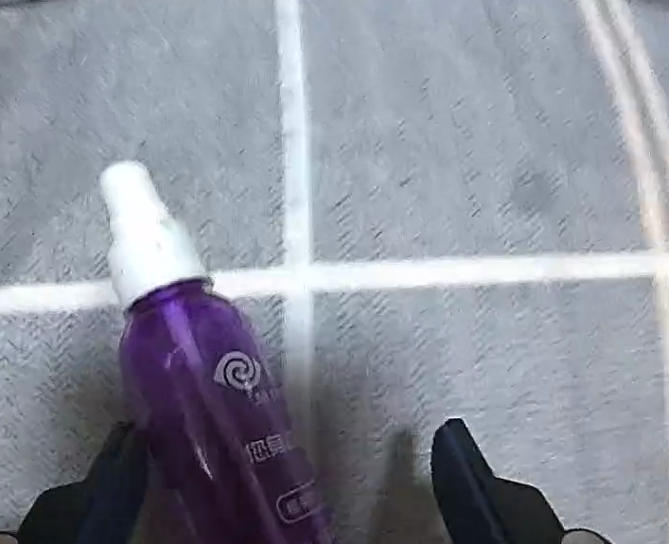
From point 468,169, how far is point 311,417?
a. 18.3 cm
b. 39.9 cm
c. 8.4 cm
c.
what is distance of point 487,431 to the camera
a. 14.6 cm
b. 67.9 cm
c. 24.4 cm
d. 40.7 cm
a.
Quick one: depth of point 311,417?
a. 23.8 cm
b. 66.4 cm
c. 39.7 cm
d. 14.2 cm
d.
